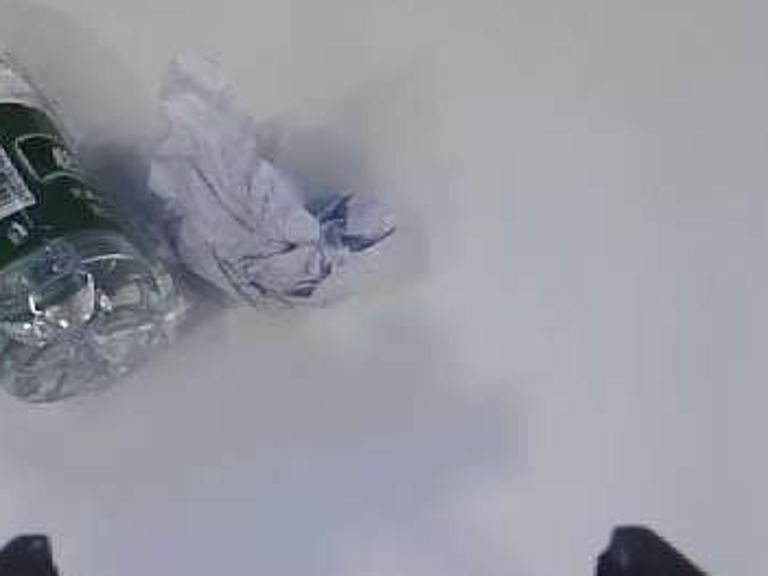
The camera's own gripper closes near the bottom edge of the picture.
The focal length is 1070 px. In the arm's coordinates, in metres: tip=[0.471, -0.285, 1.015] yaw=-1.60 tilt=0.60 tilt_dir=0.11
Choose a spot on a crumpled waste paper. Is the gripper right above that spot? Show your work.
Crumpled waste paper: pixel (259, 202)
Where the gripper would land: (374, 535)
Gap right in the image ≈ -0.031 m
Gap up in the image ≈ 0.096 m
Image right, in the arm's axes = (cos(yaw), sin(yaw)) = (cos(-1.60), sin(-1.60)) = (-0.029, -1.000)
Image up, in the arm's axes = (-sin(yaw), cos(yaw)) = (1.000, -0.029)
Move = gap right · image right + gap up · image up = -0.031 · (-0.029, -1.000) + 0.096 · (1.000, -0.029) = (0.097, 0.028) m
Goal = tip + move = (0.471, -0.285) + (0.097, 0.028) = (0.568, -0.257) m
Distance to move = √(0.097² + 0.028²) = 0.101 m
Lined up (within 0.02 m)? 0.101 ≥ 0.02, so no
